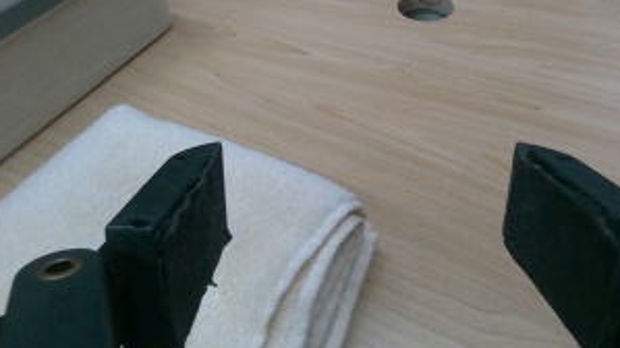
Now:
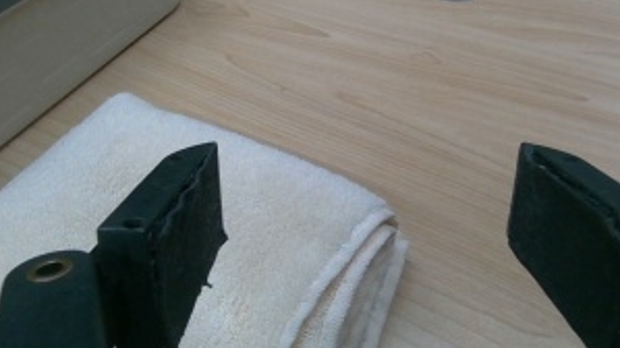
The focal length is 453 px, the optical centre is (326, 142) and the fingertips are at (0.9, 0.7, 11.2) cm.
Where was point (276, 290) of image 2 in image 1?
[259, 271]
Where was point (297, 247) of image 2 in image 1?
[277, 234]
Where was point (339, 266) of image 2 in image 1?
[312, 248]
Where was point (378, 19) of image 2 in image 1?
[355, 38]
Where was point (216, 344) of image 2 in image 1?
[206, 318]
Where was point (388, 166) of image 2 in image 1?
[361, 169]
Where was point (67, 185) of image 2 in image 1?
[73, 184]
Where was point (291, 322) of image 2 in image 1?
[271, 296]
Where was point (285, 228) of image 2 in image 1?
[266, 219]
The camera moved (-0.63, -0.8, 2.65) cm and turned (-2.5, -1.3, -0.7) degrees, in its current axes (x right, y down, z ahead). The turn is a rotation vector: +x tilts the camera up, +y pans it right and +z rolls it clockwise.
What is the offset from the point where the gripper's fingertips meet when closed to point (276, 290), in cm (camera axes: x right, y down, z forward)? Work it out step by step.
Match in image 1: (259, 271)
Lens distortion: small
Corrected for the turn = (259, 271) rotated by (2.5, 1.3, 0.7) degrees = (269, 249)
Parallax in y = 249 - 290 = -41 px
Pixels from centre = 249 - 142 = 107 px
Depth = (focal length * move down - pixels from centre * move ahead) / parallax = (453 * (-0.8) - 107 * 2.65) / (-41) = (-362.4 - 283.55) / (-41) = -645.95 / (-41) = 15.8 cm
Right of the camera = (x - centre x) * depth / focal length = (276 - 326) * 15.8 / 453 = -1.7 cm
Down from the camera = (y - centre y) * depth / focal length = (290 - 142) * 15.8 / 453 = 5.2 cm
Offset = (right, down, depth) - fingertips = (-1.7, 5.2, 15.8) - (0.9, 0.7, 11.2) = (-2.6, 4.5, 4.6) cm
Between the fingers? no
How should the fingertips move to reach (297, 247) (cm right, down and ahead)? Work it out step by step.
Match in image 1: (277, 234)
Lens distortion: small
Corrected for the turn = (277, 234) rotated by (2.5, 1.3, 0.7) degrees = (287, 213)
Parallax in y = 213 - 247 = -34 px
Pixels from centre = 213 - 142 = 71 px
Depth = (focal length * move down - pixels from centre * move ahead) / parallax = (453 * (-0.8) - 71 * 2.65) / (-34) = (-362.4 - 188.15) / (-34) = -550.55 / (-34) = 16.2 cm
Right of the camera = (x - centre x) * depth / focal length = (297 - 326) * 16.2 / 453 = -1.0 cm
Down from the camera = (y - centre y) * depth / focal length = (247 - 142) * 16.2 / 453 = 3.8 cm
Offset = (right, down, depth) - fingertips = (-1.0, 3.8, 16.2) - (0.9, 0.7, 11.2) = (-1.9, 3.1, 5.0) cm
Between the fingers? no
